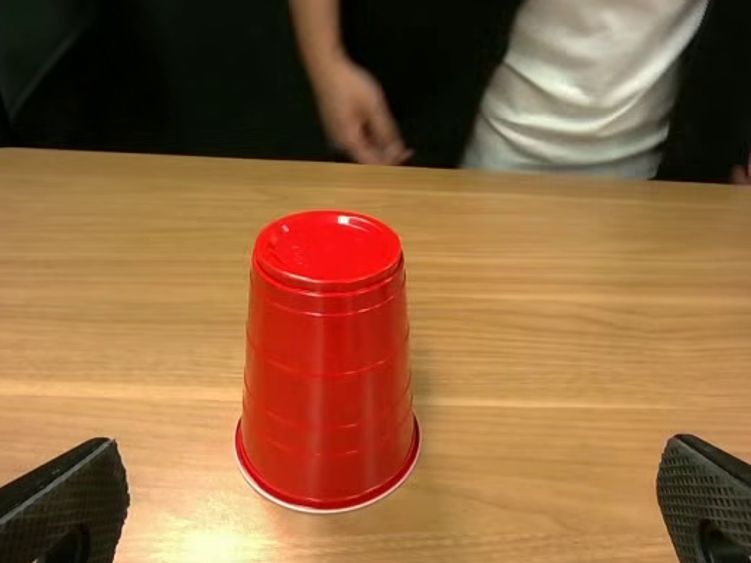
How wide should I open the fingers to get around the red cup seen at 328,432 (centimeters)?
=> 7.0 centimeters or so.
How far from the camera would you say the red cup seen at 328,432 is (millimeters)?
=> 240 millimeters, roughly.
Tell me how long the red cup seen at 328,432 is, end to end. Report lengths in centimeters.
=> That's around 13.6 centimeters.
